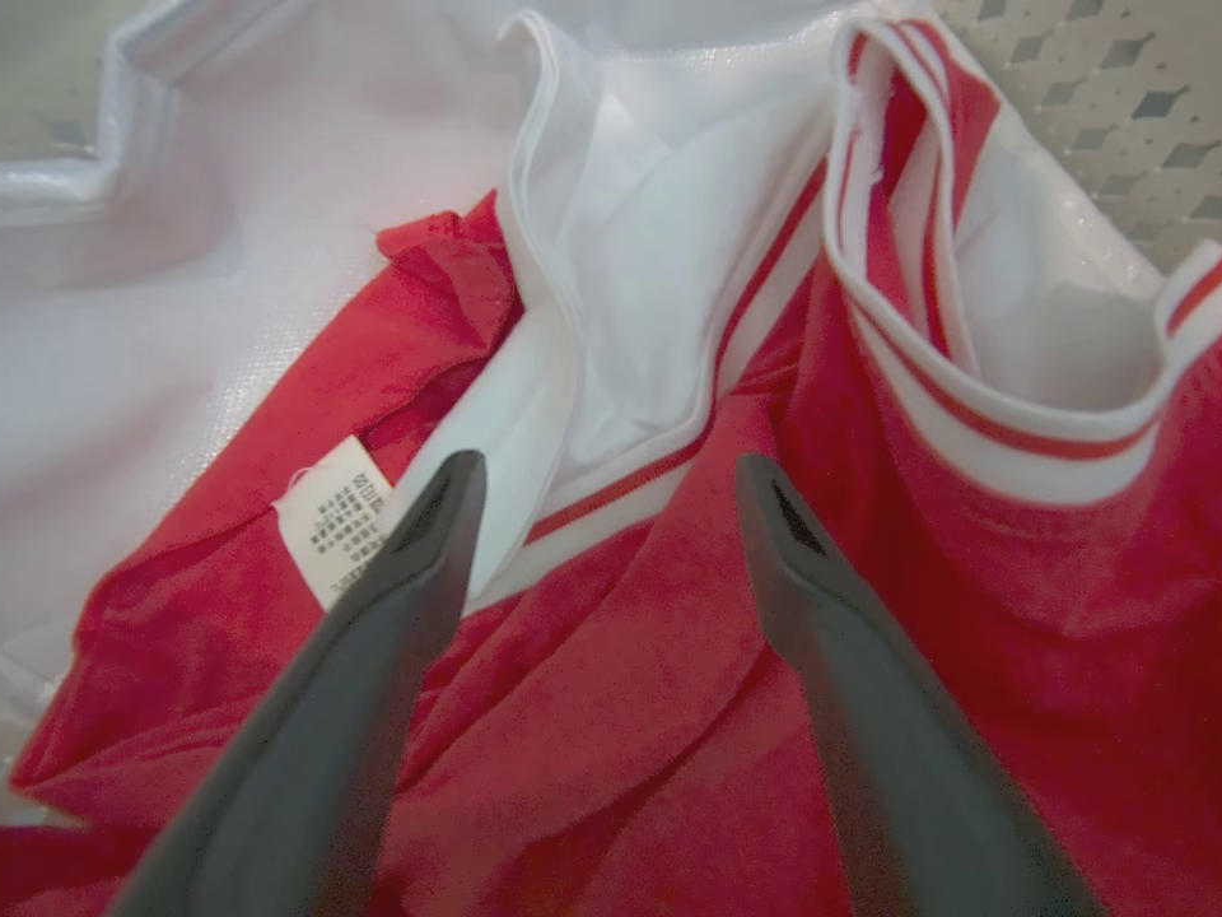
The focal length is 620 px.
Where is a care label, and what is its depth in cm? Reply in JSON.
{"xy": [337, 508], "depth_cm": 13.6}
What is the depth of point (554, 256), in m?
0.14
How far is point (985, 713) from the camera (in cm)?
11.0
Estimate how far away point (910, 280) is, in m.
0.11
